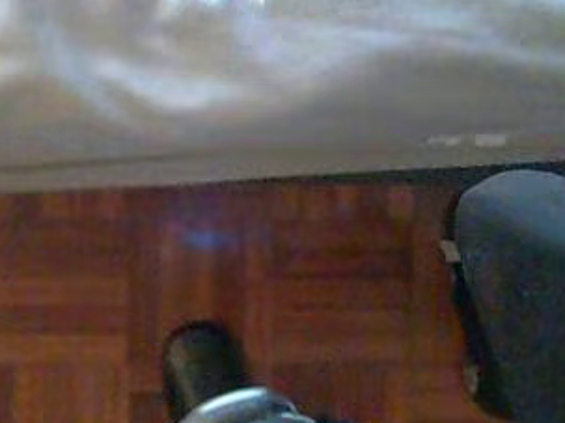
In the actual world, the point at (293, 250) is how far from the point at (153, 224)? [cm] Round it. Approx. 13 cm
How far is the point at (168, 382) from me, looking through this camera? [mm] Approx. 669 mm
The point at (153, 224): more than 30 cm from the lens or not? Yep
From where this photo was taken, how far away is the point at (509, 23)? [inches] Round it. Approx. 9 in
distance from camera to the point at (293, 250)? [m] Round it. Approx. 0.70 m
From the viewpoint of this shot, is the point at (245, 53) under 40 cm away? Yep
